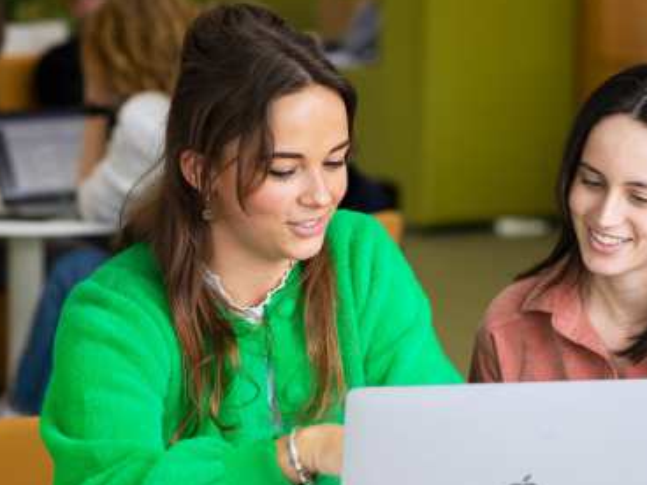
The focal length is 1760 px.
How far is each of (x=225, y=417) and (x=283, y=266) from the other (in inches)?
7.1

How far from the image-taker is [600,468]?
5.00 feet

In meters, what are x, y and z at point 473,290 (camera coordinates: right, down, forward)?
(0.56, 0.18, 6.58)

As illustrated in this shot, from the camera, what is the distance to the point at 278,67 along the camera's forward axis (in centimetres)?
185

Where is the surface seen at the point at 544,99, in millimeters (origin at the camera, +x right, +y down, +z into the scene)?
(1003, -652, 7990)

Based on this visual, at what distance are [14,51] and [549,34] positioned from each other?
283 centimetres

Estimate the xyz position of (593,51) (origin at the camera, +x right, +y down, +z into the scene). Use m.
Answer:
(1.20, -0.85, 7.79)

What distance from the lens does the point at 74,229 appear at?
4.17 meters

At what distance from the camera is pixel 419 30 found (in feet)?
25.4

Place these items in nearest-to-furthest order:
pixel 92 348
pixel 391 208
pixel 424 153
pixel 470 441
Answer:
pixel 470 441, pixel 92 348, pixel 391 208, pixel 424 153

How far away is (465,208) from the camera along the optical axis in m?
7.92

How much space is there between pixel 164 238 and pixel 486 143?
6.07 meters

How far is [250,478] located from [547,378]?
0.76 m

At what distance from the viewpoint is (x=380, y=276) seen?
2051mm

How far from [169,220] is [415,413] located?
574mm

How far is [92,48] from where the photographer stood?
14.4 ft

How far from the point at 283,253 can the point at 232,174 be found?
10cm

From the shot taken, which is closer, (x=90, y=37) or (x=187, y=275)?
(x=187, y=275)

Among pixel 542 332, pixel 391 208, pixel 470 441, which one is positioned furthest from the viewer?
pixel 391 208

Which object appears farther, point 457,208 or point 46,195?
point 457,208

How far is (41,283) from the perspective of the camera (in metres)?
4.55

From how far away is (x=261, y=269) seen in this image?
1.97 meters

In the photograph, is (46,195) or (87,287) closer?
(87,287)
